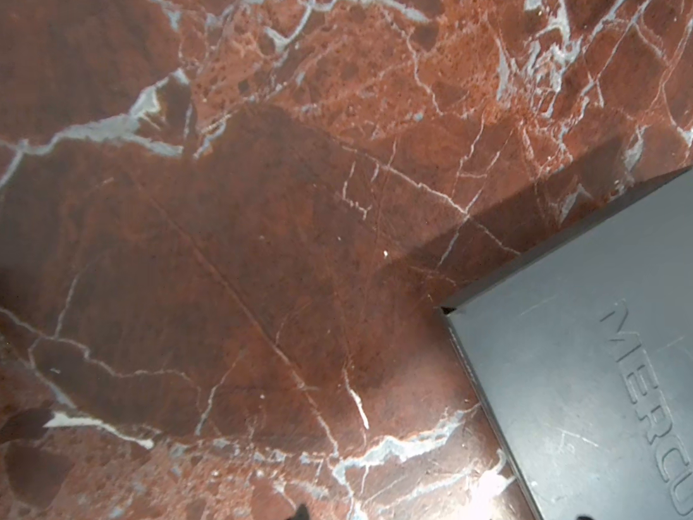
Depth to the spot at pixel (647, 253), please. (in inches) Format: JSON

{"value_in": 4.8}

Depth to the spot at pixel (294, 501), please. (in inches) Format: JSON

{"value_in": 5.4}

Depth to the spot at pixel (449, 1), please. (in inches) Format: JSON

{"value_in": 5.9}

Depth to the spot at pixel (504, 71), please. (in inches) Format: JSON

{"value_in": 5.9}

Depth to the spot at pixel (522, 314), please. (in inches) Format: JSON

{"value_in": 4.7}

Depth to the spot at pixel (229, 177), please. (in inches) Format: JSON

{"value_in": 5.6}

